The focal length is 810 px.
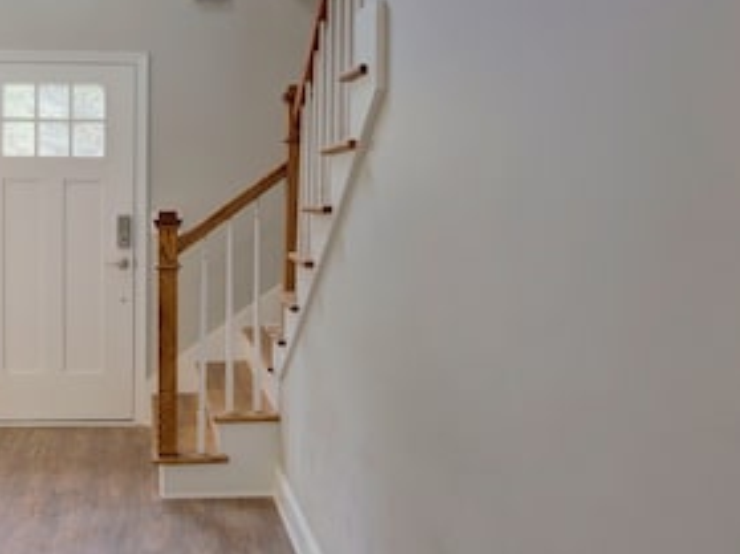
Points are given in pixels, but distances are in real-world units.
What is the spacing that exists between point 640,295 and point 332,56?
1827 mm

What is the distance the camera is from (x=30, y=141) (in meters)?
4.06

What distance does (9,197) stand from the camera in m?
4.05

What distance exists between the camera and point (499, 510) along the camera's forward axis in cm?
141

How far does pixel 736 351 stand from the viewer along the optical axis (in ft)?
2.88

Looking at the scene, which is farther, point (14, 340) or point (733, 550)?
point (14, 340)

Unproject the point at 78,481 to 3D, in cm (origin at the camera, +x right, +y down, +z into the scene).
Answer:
(-130, 90, 351)

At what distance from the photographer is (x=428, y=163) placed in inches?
67.1

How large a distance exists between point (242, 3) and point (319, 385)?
247 cm

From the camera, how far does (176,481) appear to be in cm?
338

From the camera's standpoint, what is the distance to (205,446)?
136 inches

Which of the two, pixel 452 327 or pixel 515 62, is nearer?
pixel 515 62

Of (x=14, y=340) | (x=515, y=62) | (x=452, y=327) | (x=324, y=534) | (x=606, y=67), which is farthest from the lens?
(x=14, y=340)

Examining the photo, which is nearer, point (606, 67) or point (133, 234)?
point (606, 67)

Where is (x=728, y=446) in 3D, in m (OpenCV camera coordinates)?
(0.35, 0.16, 0.90)

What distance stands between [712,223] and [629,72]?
0.23m

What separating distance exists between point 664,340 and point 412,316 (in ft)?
2.82

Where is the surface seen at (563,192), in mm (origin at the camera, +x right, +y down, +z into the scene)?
(259, -122, 1183)

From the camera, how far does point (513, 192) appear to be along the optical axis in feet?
4.37

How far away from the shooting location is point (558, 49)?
119 cm

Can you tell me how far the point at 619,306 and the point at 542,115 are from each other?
32 cm

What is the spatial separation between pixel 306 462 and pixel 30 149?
2.34 m

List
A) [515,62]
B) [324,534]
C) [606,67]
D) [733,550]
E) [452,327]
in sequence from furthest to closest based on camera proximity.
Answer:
[324,534] > [452,327] > [515,62] > [606,67] > [733,550]
